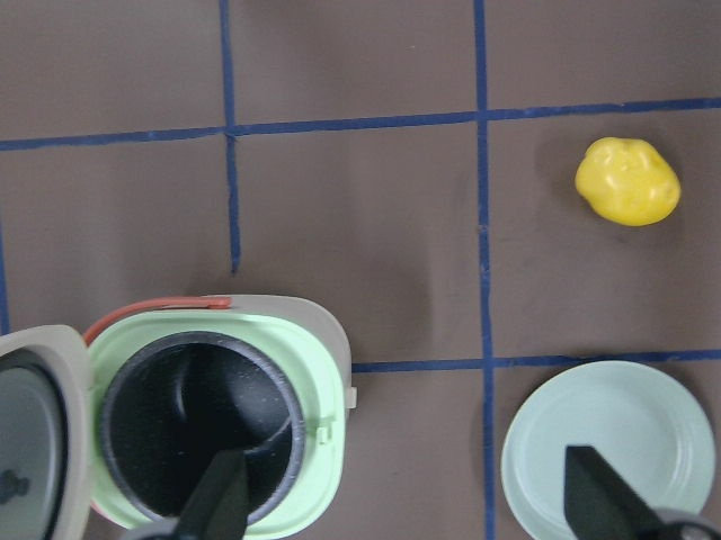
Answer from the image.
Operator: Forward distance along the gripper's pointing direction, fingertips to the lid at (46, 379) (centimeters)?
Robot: 17.6
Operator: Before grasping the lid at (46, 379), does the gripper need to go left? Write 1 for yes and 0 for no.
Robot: 1
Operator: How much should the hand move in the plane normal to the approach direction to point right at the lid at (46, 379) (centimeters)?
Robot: 21.8 to the left, 2.9 down
